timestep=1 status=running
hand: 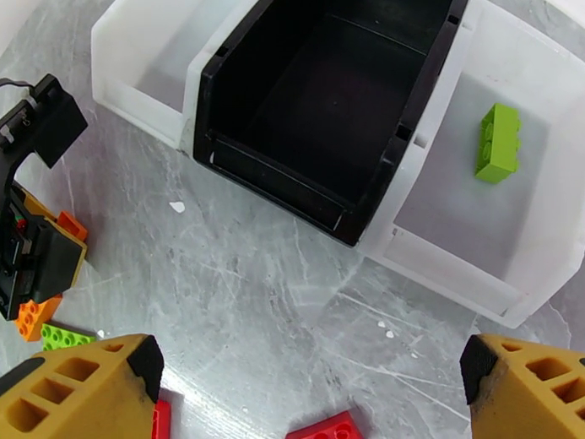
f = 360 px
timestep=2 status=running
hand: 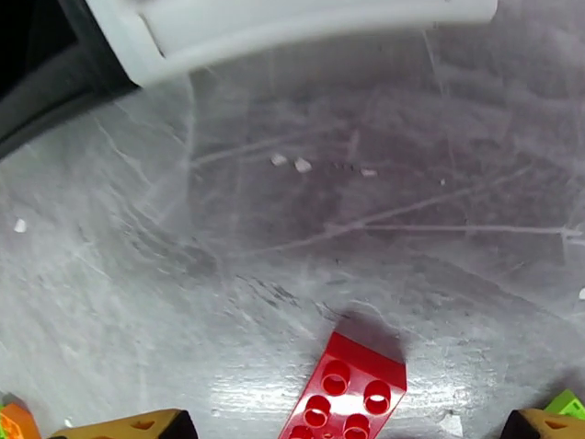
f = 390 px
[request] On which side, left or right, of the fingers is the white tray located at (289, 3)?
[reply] left
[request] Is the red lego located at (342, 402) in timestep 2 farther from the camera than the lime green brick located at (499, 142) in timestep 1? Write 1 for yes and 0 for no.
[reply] 0
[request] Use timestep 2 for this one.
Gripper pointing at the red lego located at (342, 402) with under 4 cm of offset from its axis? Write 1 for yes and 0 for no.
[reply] 1
